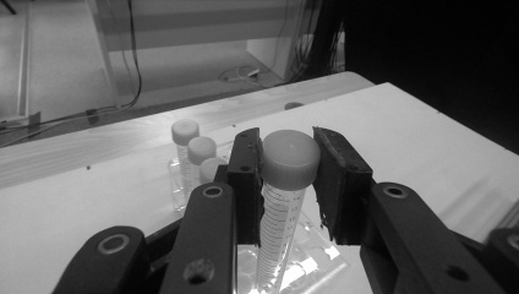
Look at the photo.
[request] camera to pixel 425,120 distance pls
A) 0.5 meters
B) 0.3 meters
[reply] A) 0.5 meters
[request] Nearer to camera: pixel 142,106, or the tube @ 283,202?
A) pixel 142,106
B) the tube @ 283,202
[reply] B) the tube @ 283,202
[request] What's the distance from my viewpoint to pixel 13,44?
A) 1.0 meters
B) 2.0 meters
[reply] B) 2.0 meters
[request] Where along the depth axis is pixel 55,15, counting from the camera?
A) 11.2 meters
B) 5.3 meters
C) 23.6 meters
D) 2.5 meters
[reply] D) 2.5 meters
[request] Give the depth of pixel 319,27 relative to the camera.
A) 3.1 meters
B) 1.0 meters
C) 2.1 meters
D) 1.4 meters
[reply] D) 1.4 meters
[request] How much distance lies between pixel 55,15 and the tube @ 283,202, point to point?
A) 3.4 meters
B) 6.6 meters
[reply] A) 3.4 meters
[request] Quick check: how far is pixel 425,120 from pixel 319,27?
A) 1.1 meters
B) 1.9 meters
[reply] A) 1.1 meters
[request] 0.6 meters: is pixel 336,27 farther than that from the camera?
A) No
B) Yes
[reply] B) Yes
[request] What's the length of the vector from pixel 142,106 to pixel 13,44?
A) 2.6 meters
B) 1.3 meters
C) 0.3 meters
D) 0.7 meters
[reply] B) 1.3 meters
